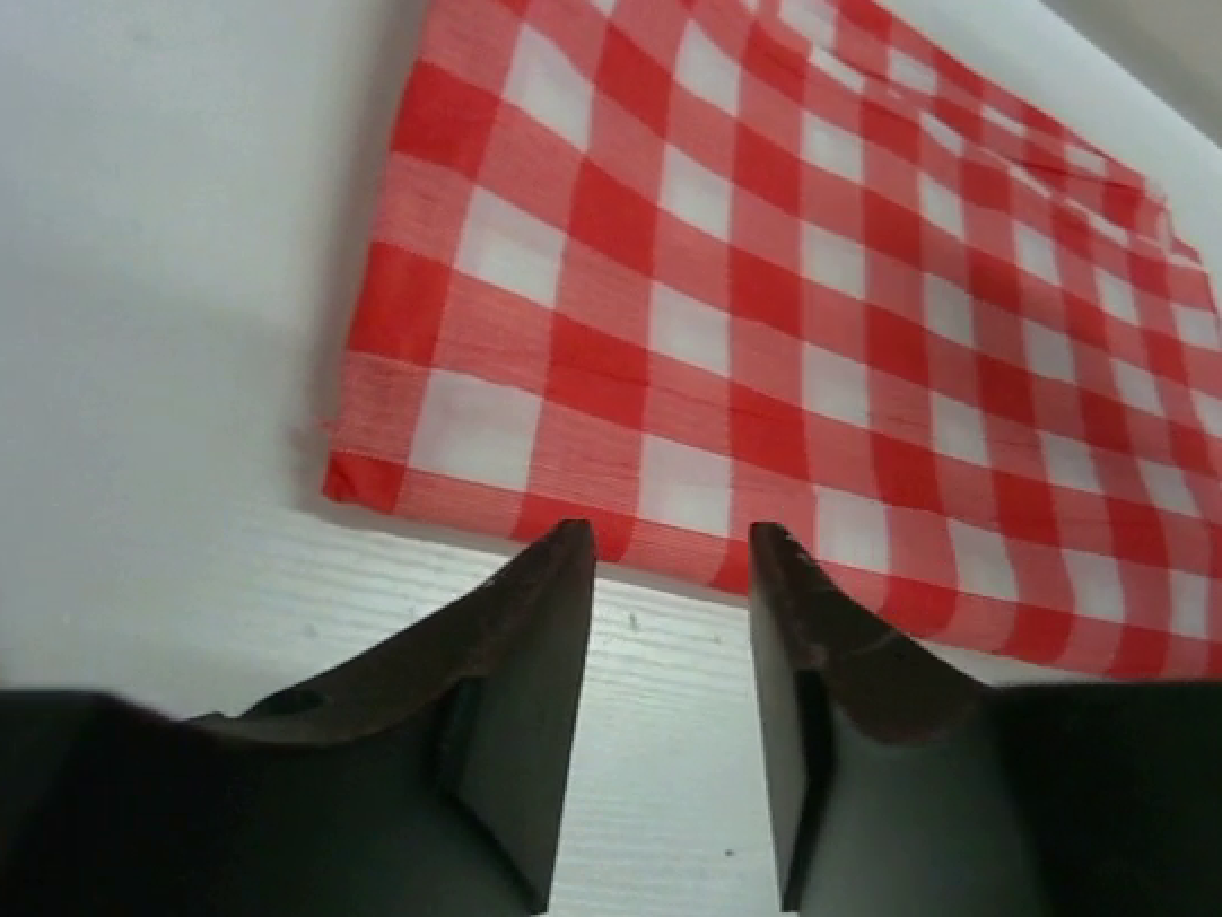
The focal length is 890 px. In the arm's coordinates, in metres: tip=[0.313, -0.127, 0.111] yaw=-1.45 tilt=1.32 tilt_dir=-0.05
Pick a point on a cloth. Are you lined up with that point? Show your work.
Cloth: pixel (728, 258)
Where the gripper would land if lowered straight down: (485, 634)
Gap right in the picture: about 0.071 m
Gap up in the picture: about 0.134 m
Picture right, in the arm's axes = (cos(yaw), sin(yaw)) = (cos(-1.45), sin(-1.45)) = (0.121, -0.993)
Picture up, in the arm's axes = (-sin(yaw), cos(yaw)) = (0.993, 0.121)
Move = gap right * picture right + gap up * picture up = 0.071 * (0.121, -0.993) + 0.134 * (0.993, 0.121) = (0.142, -0.054) m
Target = tip + move = (0.313, -0.127) + (0.142, -0.054) = (0.455, -0.181) m
Length of the move = sqrt(0.142^2 + (-0.054)^2) = 0.152 m
Lined up (within 0.02 m)? 0.152 >= 0.02, so no
